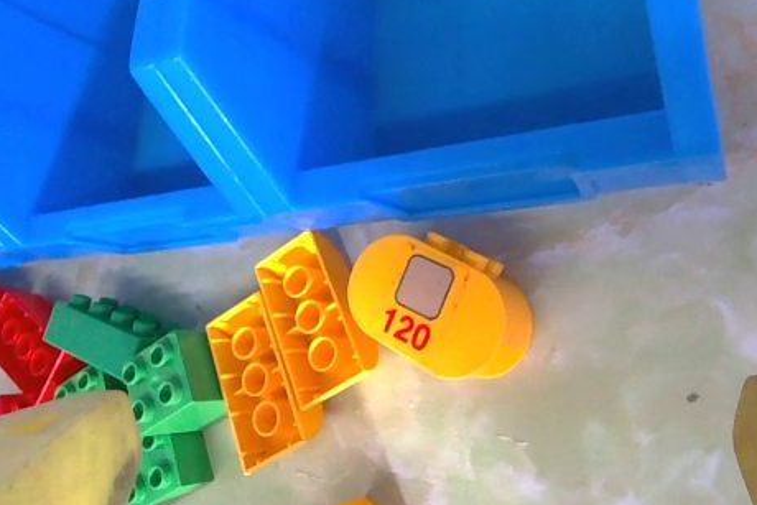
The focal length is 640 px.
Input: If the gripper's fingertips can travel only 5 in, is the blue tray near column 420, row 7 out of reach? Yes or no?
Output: Yes.
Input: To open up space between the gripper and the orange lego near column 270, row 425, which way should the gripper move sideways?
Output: Right.
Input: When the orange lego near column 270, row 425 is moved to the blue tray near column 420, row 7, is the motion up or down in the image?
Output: Up.
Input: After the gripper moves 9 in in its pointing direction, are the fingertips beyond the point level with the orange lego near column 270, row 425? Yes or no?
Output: Yes.
